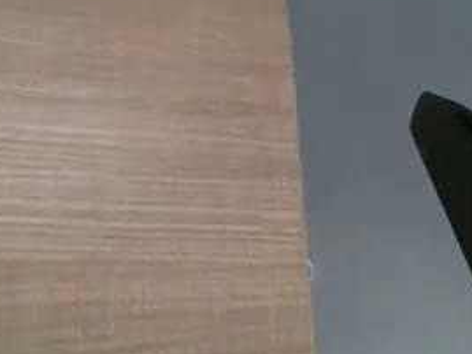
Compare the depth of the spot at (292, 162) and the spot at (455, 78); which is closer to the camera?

When the spot at (292, 162) and the spot at (455, 78) are compared by distance to the camera, the closer is the spot at (292, 162).

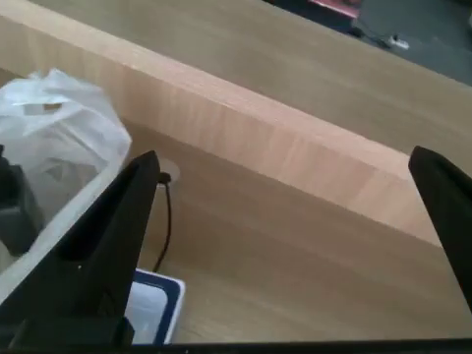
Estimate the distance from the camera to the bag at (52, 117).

The bag at (52, 117) is at a depth of 406 mm.

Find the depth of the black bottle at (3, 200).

The scene depth at the black bottle at (3, 200) is 345 mm.

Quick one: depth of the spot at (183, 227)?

The spot at (183, 227) sits 469 mm from the camera.

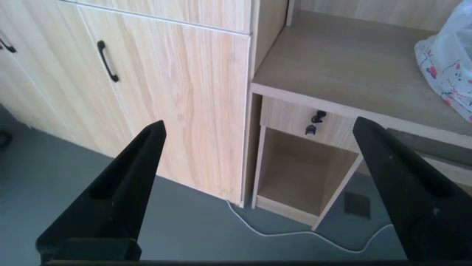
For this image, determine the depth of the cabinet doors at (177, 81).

The cabinet doors at (177, 81) are at a depth of 648 mm.

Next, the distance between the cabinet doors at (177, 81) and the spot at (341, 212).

The cabinet doors at (177, 81) and the spot at (341, 212) sit about 929 mm from each other.

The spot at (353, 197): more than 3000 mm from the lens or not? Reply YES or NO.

NO.

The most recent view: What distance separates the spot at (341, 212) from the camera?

The z-distance from the camera to the spot at (341, 212) is 1111 mm.

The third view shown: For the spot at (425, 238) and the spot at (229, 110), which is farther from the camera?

Comparing the spot at (229, 110) and the spot at (425, 238), the more distant object is the spot at (229, 110).

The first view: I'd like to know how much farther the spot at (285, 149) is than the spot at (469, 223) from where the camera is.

The depth gap between the spot at (469, 223) and the farther spot at (285, 149) is 231 mm.

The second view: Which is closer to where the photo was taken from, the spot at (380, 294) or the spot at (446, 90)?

The nearer to the camera, of the spot at (380, 294) and the spot at (446, 90), is the spot at (446, 90).

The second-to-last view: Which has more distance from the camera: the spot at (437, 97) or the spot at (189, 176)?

Measured from the camera, the farther of the spot at (189, 176) and the spot at (437, 97) is the spot at (189, 176).

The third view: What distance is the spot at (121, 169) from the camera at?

Seen from the camera, the spot at (121, 169) lies at a depth of 95 mm.

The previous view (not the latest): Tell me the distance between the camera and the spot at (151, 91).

Measured from the camera, the spot at (151, 91) is 519 mm away.

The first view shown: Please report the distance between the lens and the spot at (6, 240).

The spot at (6, 240) appears at a camera distance of 275 mm.

